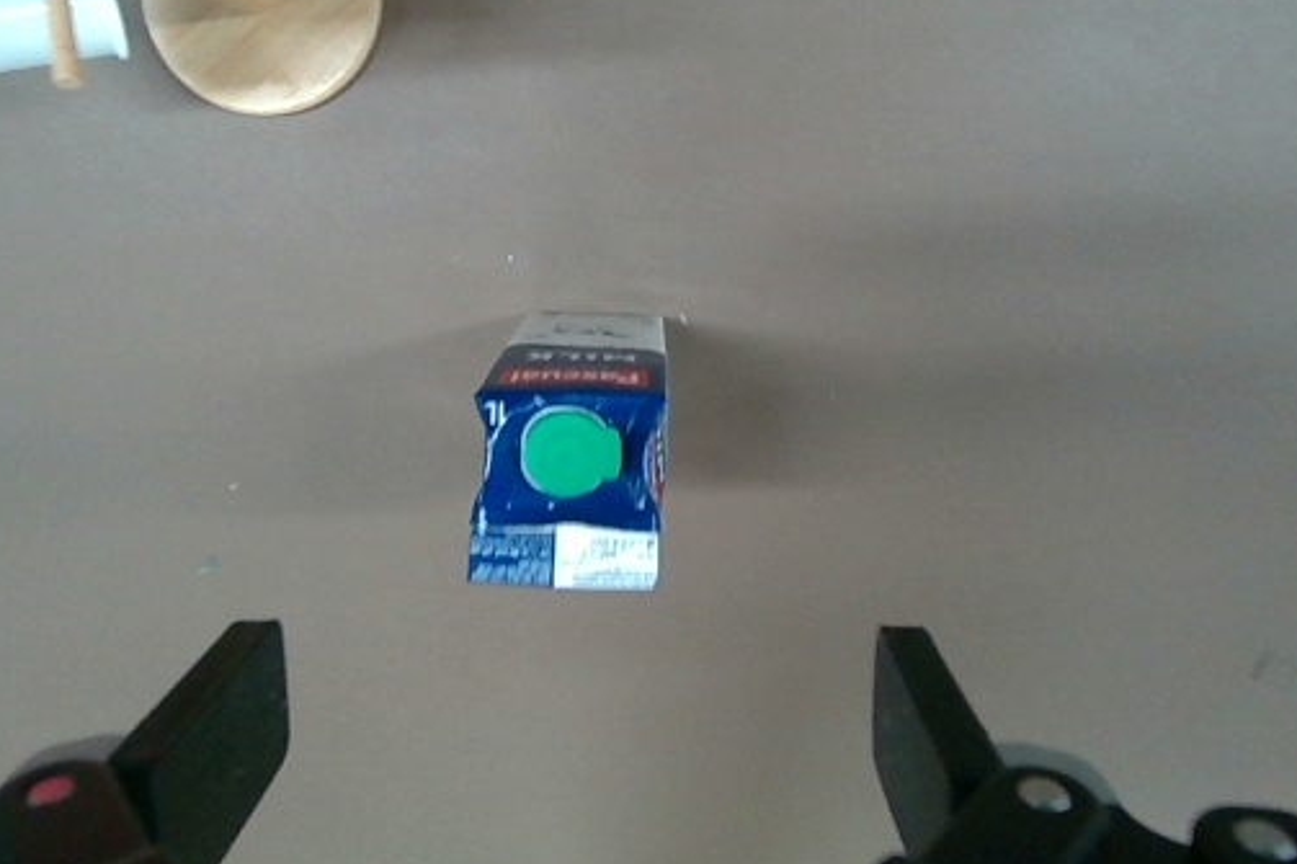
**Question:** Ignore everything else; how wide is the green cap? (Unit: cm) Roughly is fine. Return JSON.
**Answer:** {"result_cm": 4}

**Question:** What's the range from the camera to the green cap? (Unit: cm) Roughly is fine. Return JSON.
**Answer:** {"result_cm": 37}

